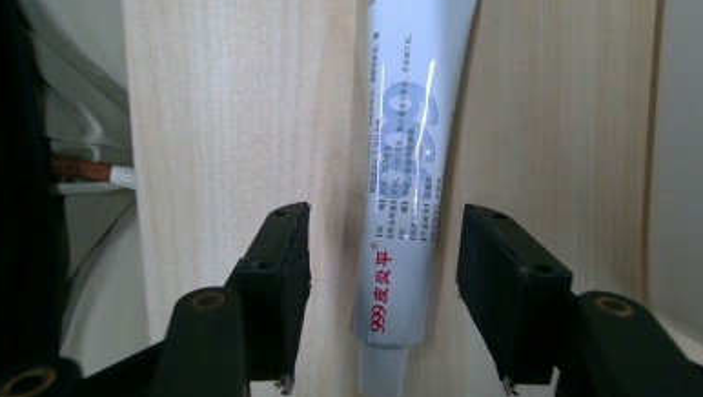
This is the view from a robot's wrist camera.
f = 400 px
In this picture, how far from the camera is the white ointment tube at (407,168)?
107 millimeters
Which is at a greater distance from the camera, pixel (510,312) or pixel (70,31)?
Pixel (70,31)
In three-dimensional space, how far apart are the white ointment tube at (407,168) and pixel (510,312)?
47 millimeters
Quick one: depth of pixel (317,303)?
129 millimeters
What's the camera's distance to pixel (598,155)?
121 millimeters
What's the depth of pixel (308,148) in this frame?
125 millimeters
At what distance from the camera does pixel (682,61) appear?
113 millimeters
